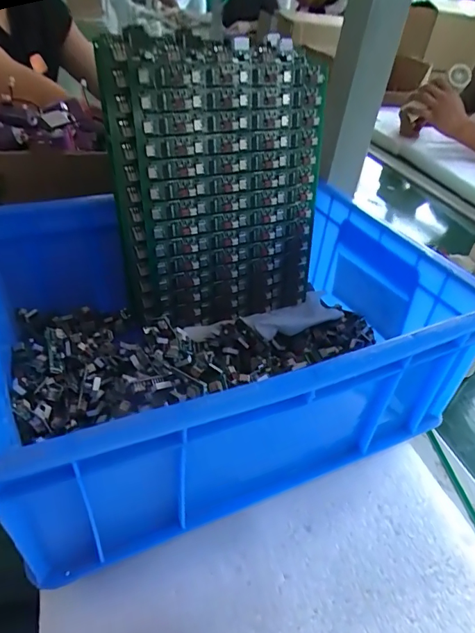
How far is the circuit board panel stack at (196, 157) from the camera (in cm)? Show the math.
Edges: (182, 30), (182, 326)
Real size ≈ 25.4 cm
Apparent size = 326 − 30 = 296 px
Focal length ≈ 430 px
Distance = focal length × real size / apparent size = 430 × 25.4 / 296 = 36.9 cm
